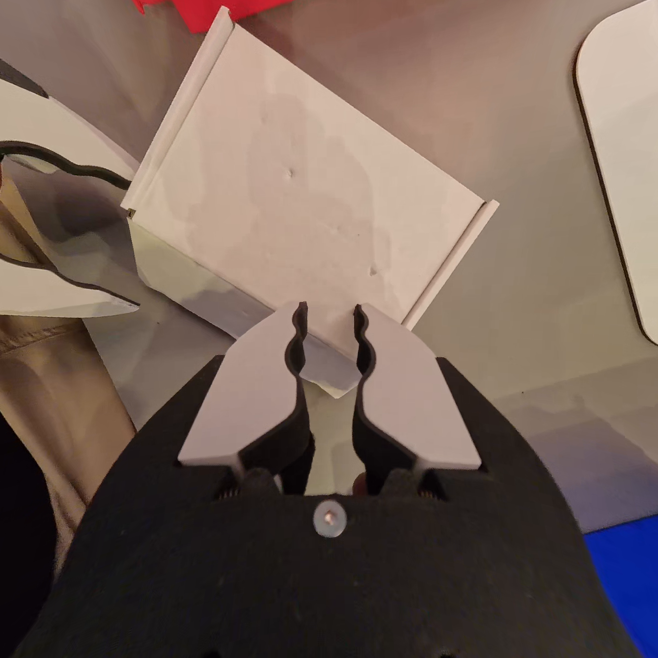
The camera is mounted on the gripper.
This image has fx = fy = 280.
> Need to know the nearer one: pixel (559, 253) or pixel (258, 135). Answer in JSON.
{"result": "pixel (258, 135)"}
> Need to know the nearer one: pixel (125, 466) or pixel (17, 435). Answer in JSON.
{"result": "pixel (125, 466)"}
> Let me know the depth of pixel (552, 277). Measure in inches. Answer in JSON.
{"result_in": 7.7}
